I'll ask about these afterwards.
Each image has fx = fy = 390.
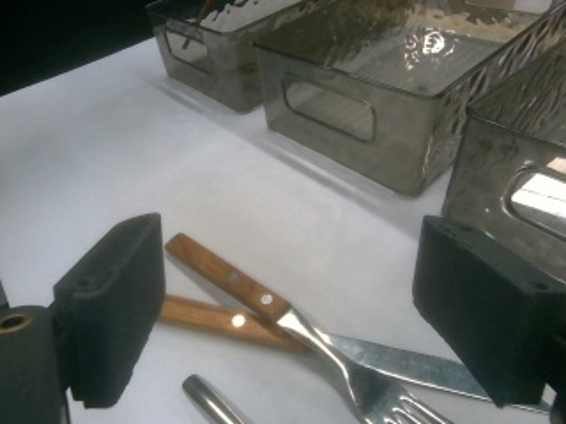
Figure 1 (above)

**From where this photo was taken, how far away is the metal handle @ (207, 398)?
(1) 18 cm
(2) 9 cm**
(1) 18 cm

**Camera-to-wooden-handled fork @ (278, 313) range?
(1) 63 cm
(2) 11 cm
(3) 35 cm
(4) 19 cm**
(4) 19 cm

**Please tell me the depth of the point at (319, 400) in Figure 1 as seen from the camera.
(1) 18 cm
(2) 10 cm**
(1) 18 cm

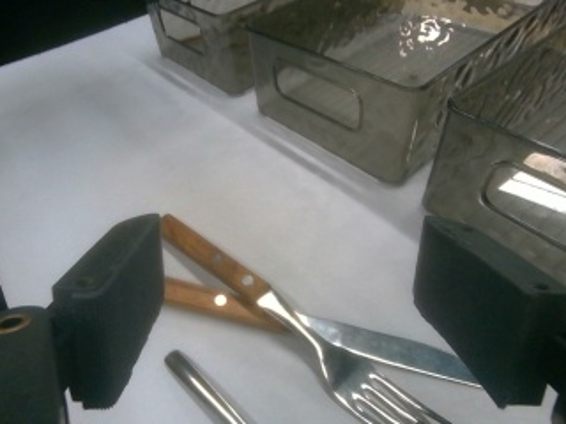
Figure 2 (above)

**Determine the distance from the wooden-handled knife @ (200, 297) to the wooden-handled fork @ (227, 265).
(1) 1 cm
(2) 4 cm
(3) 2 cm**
(3) 2 cm

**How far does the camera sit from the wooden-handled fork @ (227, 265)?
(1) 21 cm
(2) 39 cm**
(1) 21 cm

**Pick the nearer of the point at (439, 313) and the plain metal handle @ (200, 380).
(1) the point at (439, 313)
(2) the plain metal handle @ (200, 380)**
(1) the point at (439, 313)

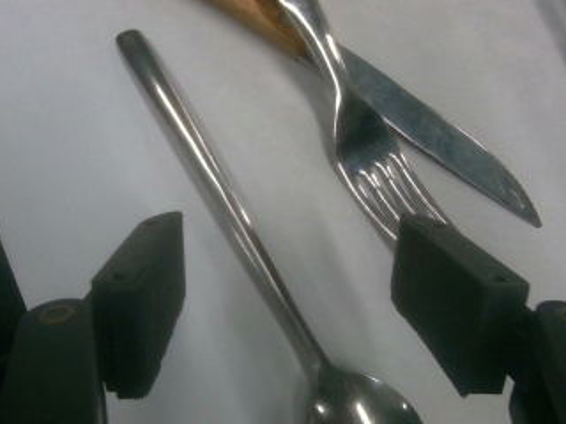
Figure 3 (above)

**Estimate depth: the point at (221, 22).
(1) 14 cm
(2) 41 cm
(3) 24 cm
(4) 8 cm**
(1) 14 cm

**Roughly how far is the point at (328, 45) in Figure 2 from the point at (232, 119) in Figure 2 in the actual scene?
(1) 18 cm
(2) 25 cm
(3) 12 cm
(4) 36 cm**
(3) 12 cm

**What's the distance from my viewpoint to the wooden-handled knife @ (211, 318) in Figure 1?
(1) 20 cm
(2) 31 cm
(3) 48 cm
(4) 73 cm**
(1) 20 cm

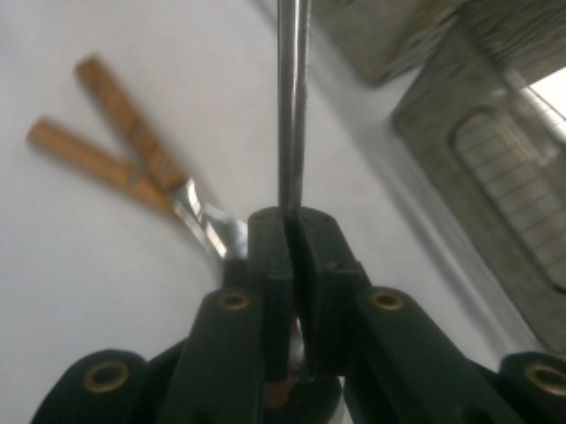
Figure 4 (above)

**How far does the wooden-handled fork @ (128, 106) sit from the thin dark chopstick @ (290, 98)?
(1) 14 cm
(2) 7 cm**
(1) 14 cm

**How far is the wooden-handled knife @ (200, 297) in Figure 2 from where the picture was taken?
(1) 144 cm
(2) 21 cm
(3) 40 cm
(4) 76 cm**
(2) 21 cm

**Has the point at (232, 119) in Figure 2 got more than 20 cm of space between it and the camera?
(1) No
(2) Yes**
(2) Yes

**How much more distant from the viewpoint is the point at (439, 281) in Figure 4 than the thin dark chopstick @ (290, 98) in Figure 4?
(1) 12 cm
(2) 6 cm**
(1) 12 cm

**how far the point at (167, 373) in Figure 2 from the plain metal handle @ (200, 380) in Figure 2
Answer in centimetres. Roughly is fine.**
2 cm

